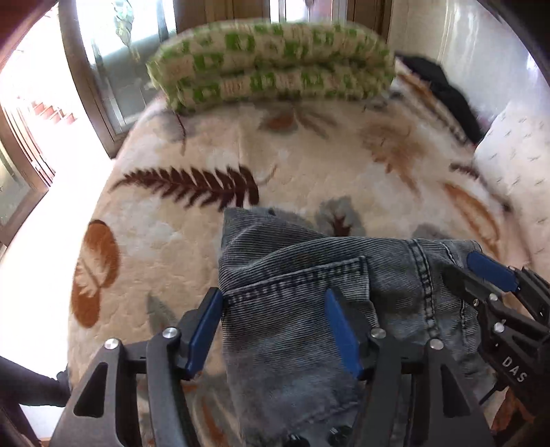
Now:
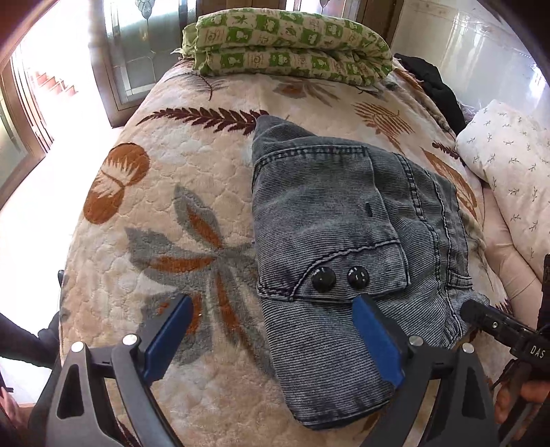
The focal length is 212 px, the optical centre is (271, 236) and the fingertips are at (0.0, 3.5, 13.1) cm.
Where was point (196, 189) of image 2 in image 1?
[168, 301]
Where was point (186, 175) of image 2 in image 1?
[157, 280]
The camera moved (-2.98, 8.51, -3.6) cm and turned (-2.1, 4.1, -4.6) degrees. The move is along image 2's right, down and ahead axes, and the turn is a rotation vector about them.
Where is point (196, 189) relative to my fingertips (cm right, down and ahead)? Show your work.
In image 1: (168, 301)
Lens distortion: too large to triangulate
Depth by eye ~ 18.6 cm
Right of the camera ~ -7.1 cm
Down from the camera ~ -4.4 cm
Offset = (right, down, depth) - fingertips = (-7.1, -4.4, 18.6) - (0.0, 3.5, 13.1) = (-7.1, -7.9, 5.5) cm
Is that point where the fingertips would close? no
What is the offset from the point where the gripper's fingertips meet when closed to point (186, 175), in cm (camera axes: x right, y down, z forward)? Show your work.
In image 1: (157, 280)
Lens distortion: too large to triangulate
Depth by eye ~ 19.3 cm
Right of the camera ~ -8.5 cm
Down from the camera ~ -6.1 cm
Offset = (right, down, depth) - fingertips = (-8.5, -6.1, 19.3) - (0.0, 3.5, 13.1) = (-8.5, -9.6, 6.2) cm
Is that point where the fingertips would close? no
